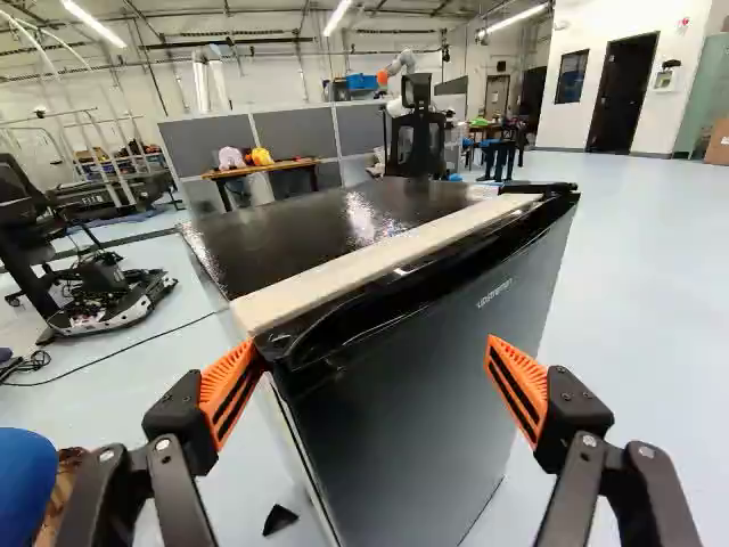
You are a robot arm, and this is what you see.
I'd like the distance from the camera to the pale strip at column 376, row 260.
Estimated at 24.5 centimetres.
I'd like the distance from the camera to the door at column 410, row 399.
Estimated at 25.5 centimetres.
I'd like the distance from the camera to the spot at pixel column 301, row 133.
Estimated at 274.3 centimetres.
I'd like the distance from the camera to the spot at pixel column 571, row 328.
Estimated at 129.7 centimetres.
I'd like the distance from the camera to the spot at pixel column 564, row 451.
Estimated at 10.6 centimetres.
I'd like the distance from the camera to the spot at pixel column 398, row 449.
Estimated at 27.5 centimetres.
